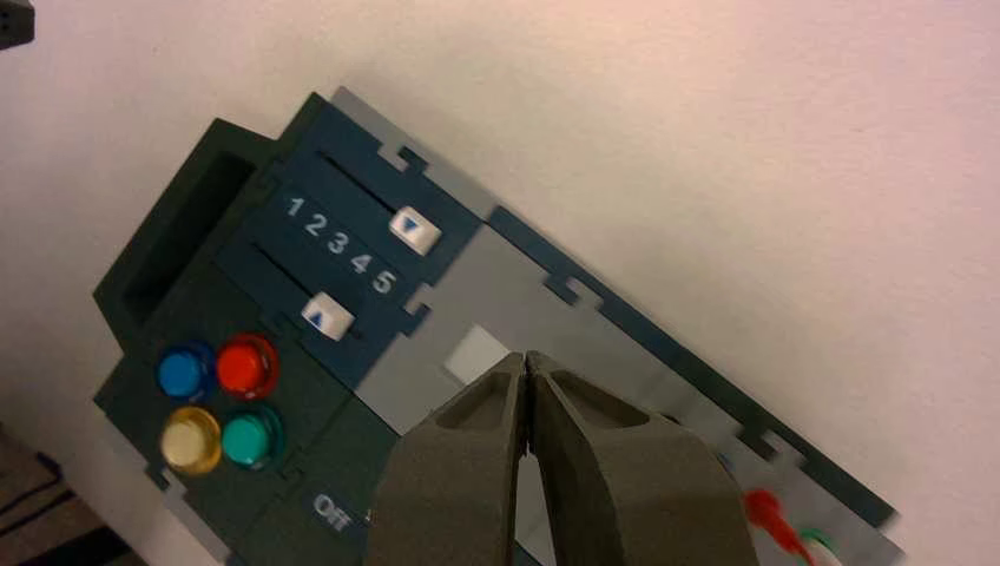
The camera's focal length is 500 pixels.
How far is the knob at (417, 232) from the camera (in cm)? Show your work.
Actual size ≈ 2.0 cm
Edges: (395, 215), (432, 244)
Apparent size = √((432 − 395)² + (244 − 215)²) = 47 px
Distance from the camera = focal length × actual size / apparent size = 500 × 2.0 / 47 = 21.3 cm
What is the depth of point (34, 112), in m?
0.386
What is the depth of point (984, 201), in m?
0.264
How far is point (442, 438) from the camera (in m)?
0.085
